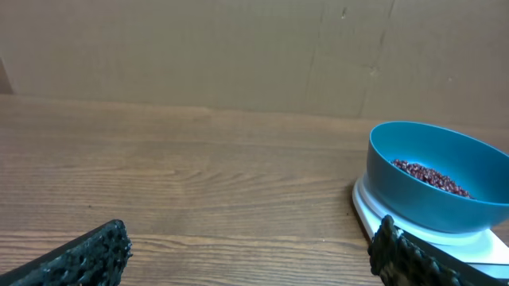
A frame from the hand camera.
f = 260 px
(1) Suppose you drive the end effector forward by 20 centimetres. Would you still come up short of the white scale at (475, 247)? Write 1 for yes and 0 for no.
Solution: 0
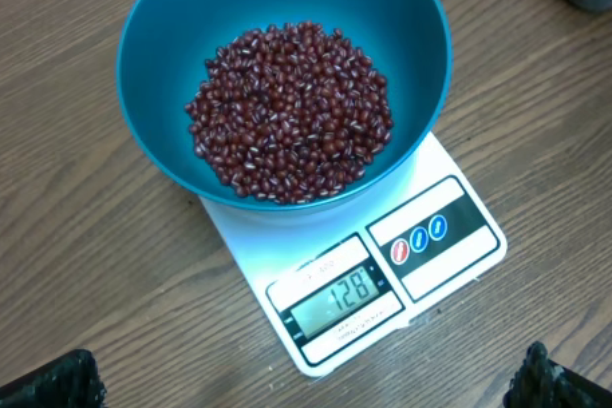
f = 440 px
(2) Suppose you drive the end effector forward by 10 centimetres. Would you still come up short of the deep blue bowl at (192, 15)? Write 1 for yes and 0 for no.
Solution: 1
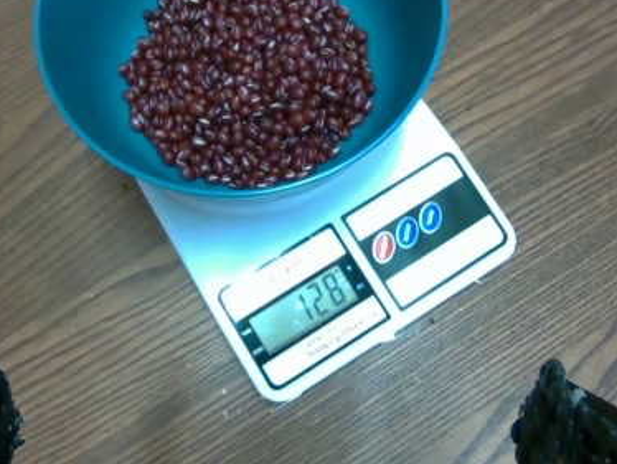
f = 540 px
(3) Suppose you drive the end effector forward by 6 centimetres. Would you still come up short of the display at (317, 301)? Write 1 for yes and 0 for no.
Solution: 1
